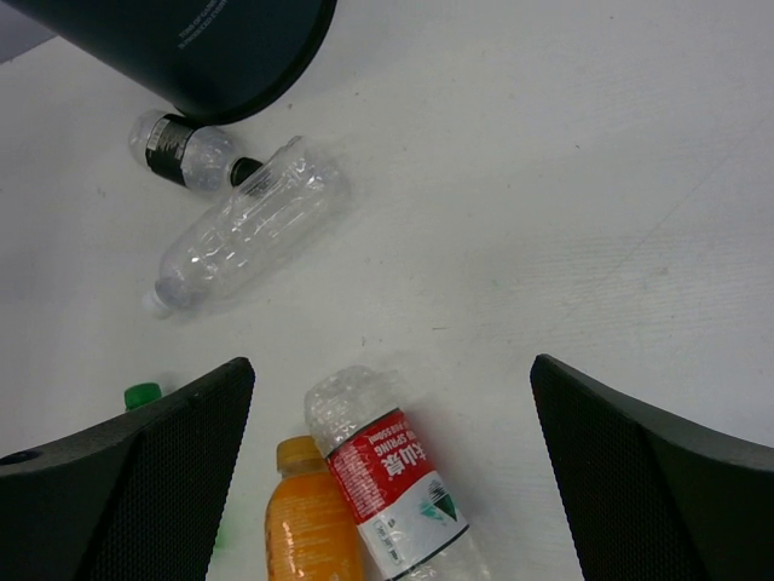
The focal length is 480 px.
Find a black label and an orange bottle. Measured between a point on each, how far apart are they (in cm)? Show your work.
Black label: pixel (171, 133), depth ≈ 41.2 cm
Orange bottle: pixel (310, 525), depth ≈ 30.8 cm
Difference in the image plane ≈ 32.4 cm
Depth difference = 41.2 − 30.8 = 10.4 cm
Total distance = √(difference in the image plane² + depth difference²) = √(32.4² + 10.4²) = 34.0 cm
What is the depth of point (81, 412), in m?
0.50
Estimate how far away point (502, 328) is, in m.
0.33
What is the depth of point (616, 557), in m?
0.09
